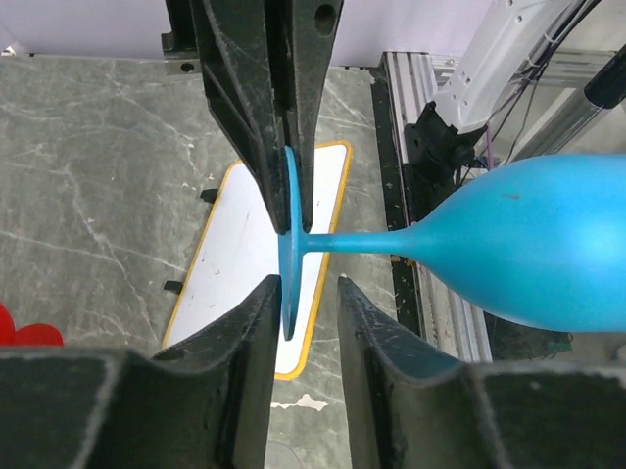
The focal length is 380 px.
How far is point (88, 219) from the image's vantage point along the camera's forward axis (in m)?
0.57

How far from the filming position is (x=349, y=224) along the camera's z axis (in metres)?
0.60

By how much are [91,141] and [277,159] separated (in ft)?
2.01

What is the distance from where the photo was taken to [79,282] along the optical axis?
52.8 centimetres

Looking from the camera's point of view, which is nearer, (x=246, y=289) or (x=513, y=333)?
(x=246, y=289)

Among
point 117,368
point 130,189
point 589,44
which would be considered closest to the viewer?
point 117,368

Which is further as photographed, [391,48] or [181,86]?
[391,48]

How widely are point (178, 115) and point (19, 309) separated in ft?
1.26

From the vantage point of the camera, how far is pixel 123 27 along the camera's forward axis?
71.1 centimetres

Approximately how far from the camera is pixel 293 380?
492 mm

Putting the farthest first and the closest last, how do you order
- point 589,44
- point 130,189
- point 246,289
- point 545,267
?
point 589,44
point 130,189
point 246,289
point 545,267

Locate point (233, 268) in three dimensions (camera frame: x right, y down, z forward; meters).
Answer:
(-0.099, 0.043, 0.480)

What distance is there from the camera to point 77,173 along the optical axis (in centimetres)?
60.2

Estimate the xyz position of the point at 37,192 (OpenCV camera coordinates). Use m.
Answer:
(-0.423, -0.065, 0.583)

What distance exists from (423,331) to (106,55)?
2.579 feet

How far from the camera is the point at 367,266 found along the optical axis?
56.9cm

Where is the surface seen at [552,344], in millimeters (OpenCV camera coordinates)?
(341, 157, 541)

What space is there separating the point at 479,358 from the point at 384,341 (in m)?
0.51

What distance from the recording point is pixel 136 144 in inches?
24.97

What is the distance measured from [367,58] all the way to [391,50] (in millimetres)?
49

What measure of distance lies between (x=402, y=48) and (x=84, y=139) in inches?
24.21

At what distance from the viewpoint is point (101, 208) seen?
579 millimetres
